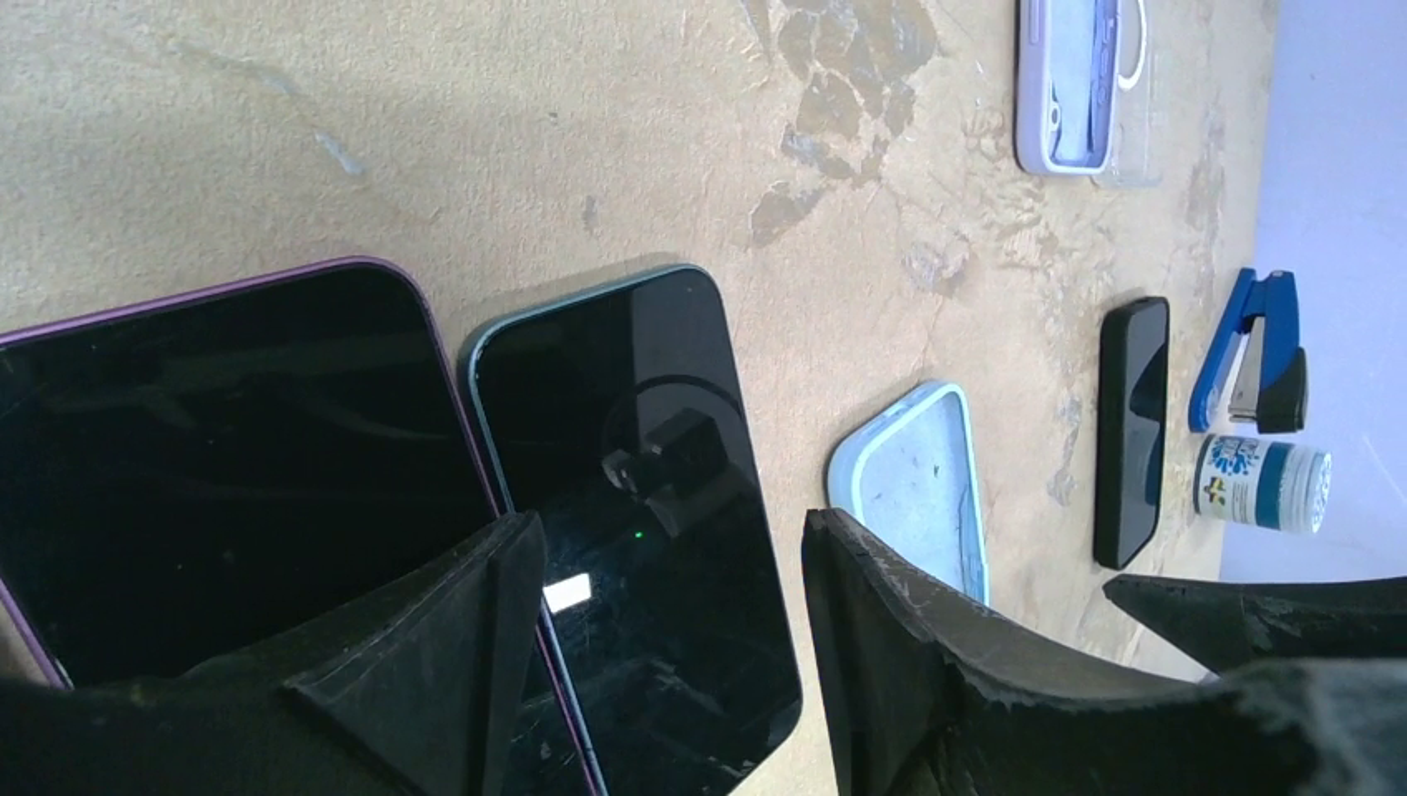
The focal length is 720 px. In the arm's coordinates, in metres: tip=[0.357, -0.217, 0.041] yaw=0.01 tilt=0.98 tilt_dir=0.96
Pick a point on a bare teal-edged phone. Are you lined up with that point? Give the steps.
Bare teal-edged phone: at (581, 365)
Where the gripper would land if lowered straight down: (609, 503)
Offset right in the picture ≈ -0.008 m
Offset up in the picture ≈ 0.032 m
Picture right, in the arm's axes = (cos(yaw), sin(yaw)) = (cos(0.01), sin(0.01)) = (1.000, 0.010)
Picture up, in the arm's axes = (-sin(yaw), cos(yaw)) = (-0.010, 1.000)
Move = offset right × picture right + offset up × picture up = -0.008 × (1.000, 0.010) + 0.032 × (-0.010, 1.000) = (-0.008, 0.032) m
New position = tip + move = (0.357, -0.217) + (-0.008, 0.032) = (0.349, -0.185) m
Length of the move = √((-0.008)² + 0.032²) = 0.033 m
Lined up (within 0.02 m)? 0.033 ≥ 0.02, so no
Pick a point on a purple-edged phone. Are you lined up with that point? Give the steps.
Purple-edged phone: at (216, 448)
Where the gripper would land if lowered straight down: (609, 503)
Offset right in the picture ≈ -0.076 m
Offset up in the picture ≈ 0.020 m
Picture right, in the arm's axes = (cos(yaw), sin(yaw)) = (cos(0.01), sin(0.01)) = (1.000, 0.010)
Picture up, in the arm's axes = (-sin(yaw), cos(yaw)) = (-0.010, 1.000)
Move = offset right × picture right + offset up × picture up = -0.076 × (1.000, 0.010) + 0.020 × (-0.010, 1.000) = (-0.076, 0.019) m
New position = tip + move = (0.357, -0.217) + (-0.076, 0.019) = (0.281, -0.198) m
Length of the move = √((-0.076)² + 0.019²) = 0.078 m
Lined up (within 0.02 m)? 0.078 ≥ 0.02, so no
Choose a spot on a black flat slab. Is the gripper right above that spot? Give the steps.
Black flat slab: at (1134, 431)
Where the gripper would land if lowered straight down: (609, 503)
Offset right in the picture ≈ 0.338 m
Offset up in the picture ≈ -0.010 m, ignoring height (the point only appears above the landing spot because of the viewpoint)
Picture right, in the arm's axes = (cos(yaw), sin(yaw)) = (cos(0.01), sin(0.01)) = (1.000, 0.010)
Picture up, in the arm's axes = (-sin(yaw), cos(yaw)) = (-0.010, 1.000)
Move = offset right × picture right + offset up × picture up = 0.338 × (1.000, 0.010) + (-0.010) × (-0.010, 1.000) = (0.338, -0.007) m
New position = tip + move = (0.357, -0.217) + (0.338, -0.007) = (0.695, -0.224) m
Length of the move = √(0.338² + (-0.007)²) = 0.338 m
Lined up (within 0.02 m)? 0.338 ≥ 0.02, so no
